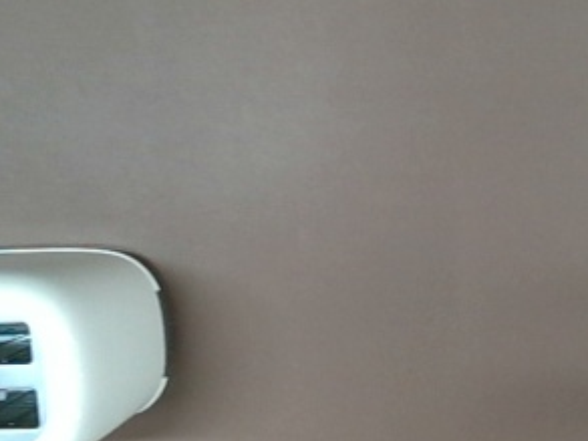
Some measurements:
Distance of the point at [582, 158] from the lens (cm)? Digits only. 58.9
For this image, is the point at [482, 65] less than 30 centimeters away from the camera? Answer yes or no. no
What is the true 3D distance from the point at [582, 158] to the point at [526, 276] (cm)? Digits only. 10.1
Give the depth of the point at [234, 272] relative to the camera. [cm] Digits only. 63.8
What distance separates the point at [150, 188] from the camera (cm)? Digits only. 64.6
